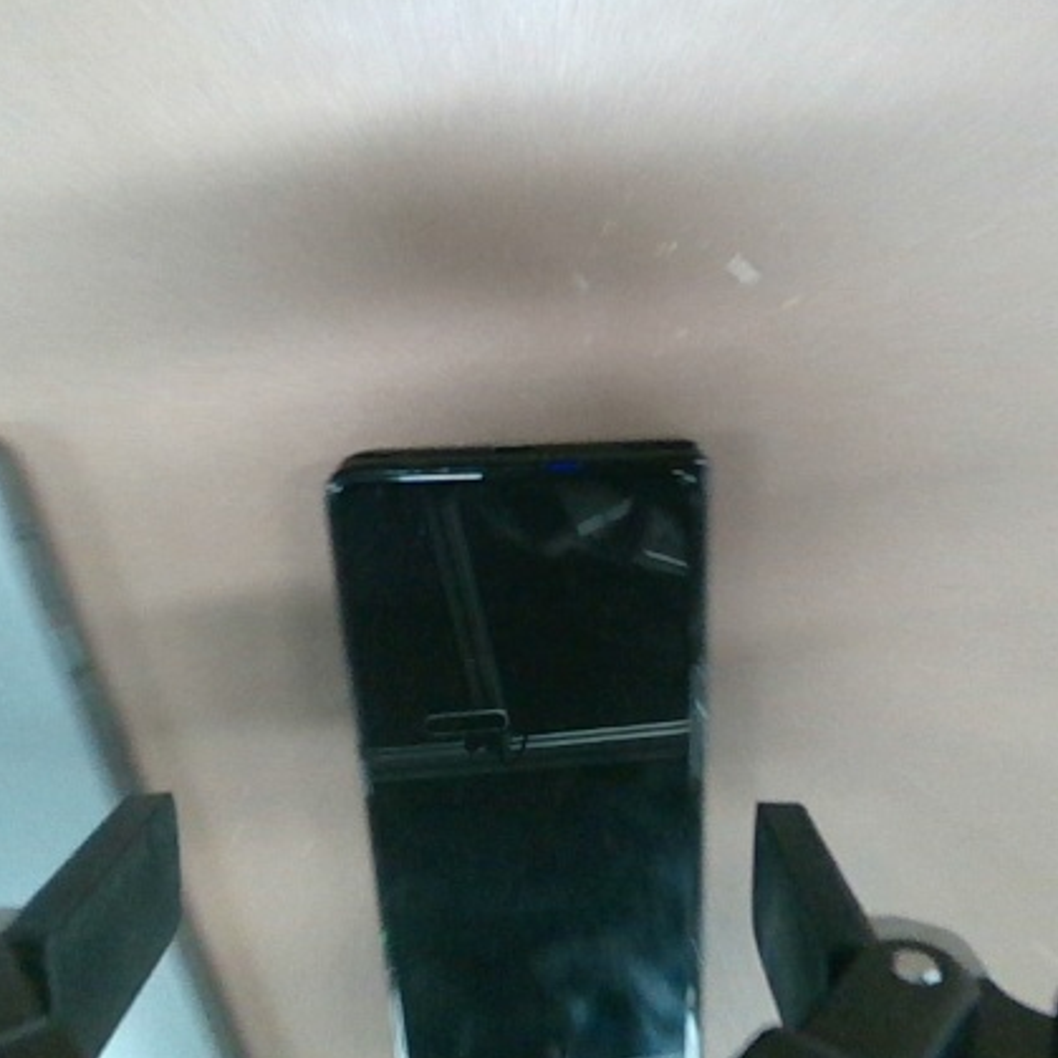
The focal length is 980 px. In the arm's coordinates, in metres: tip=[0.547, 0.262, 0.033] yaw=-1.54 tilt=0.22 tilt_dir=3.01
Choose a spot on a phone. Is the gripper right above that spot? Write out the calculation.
Phone: at (523, 746)
Where the gripper would land: (491, 718)
Offset right in the image ~ 0.006 m
Offset up in the image ~ -0.007 m
Image right, in the arm's axes = (cos(yaw), sin(yaw)) = (cos(-1.54), sin(-1.54)) = (0.031, -1.000)
Image up, in the arm's axes = (-sin(yaw), cos(yaw)) = (1.000, 0.031)
Move = offset right * image right + offset up * image up = 0.006 * (0.031, -1.000) + (-0.007) * (1.000, 0.031) = (-0.007, -0.006) m
Target = tip + move = (0.547, 0.262) + (-0.007, -0.006) = (0.540, 0.256) m
Length of the move = sqrt((-0.007)**2 + (-0.006)**2) = 0.009 m
Lined up (within 0.02 m)? 0.009 < 0.02, so yes
